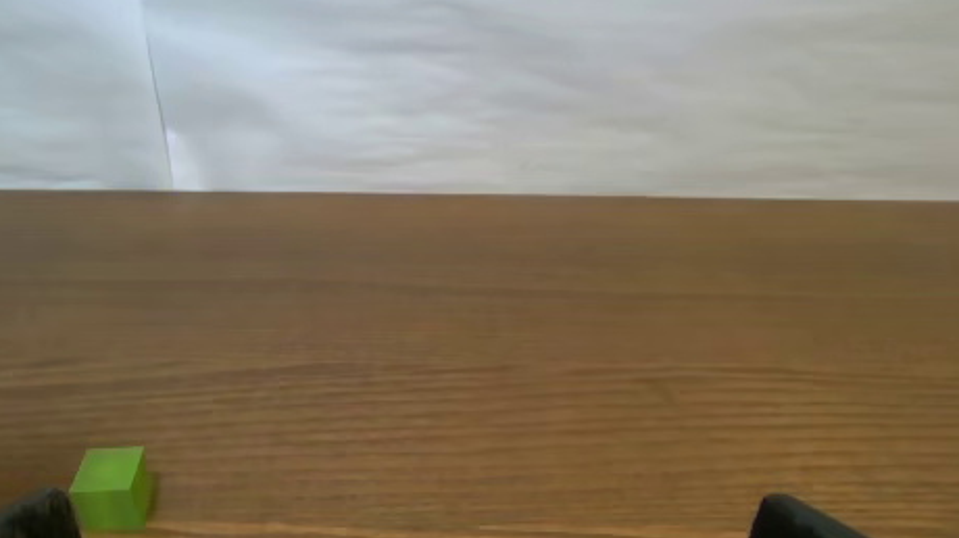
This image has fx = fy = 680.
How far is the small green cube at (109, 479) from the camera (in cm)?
30.2
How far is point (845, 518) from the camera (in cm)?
31.6
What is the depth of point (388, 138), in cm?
60.6
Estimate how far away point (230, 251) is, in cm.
53.4
